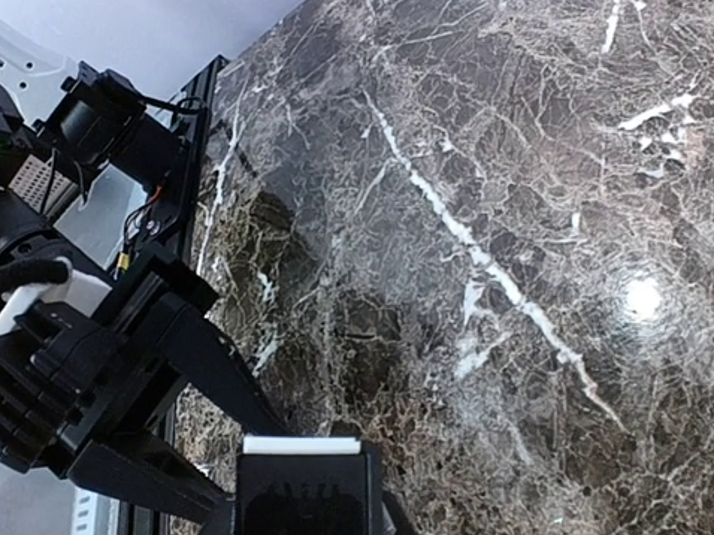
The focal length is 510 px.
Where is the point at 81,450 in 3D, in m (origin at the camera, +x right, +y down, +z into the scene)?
(-0.094, 0.065, 0.152)

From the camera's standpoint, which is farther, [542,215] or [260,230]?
[260,230]

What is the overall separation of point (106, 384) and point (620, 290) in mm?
188

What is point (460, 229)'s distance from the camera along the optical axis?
0.787 ft

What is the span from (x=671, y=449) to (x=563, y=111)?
0.164 meters

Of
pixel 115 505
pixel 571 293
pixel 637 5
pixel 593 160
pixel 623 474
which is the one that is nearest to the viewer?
pixel 623 474

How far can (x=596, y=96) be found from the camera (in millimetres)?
224

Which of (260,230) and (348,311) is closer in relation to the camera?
(348,311)

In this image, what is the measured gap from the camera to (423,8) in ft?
1.189

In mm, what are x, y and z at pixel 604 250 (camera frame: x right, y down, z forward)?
(99, -6, 188)

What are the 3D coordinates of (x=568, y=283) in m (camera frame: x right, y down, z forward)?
(0.084, 0.006, 0.192)

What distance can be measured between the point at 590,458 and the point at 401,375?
0.091 metres

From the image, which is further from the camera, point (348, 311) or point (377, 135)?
point (377, 135)

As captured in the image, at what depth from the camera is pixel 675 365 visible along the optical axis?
0.151 meters

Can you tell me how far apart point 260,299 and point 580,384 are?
0.647ft

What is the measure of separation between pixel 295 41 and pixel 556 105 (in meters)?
0.332

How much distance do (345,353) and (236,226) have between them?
0.165 meters

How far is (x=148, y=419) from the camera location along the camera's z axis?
0.202 metres

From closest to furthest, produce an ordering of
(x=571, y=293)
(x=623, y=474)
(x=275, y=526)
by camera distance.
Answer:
(x=275, y=526) → (x=623, y=474) → (x=571, y=293)

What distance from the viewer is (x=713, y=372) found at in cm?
14.1

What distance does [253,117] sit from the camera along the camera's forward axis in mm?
450

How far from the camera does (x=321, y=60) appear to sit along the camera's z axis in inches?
16.66

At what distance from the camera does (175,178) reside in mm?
466
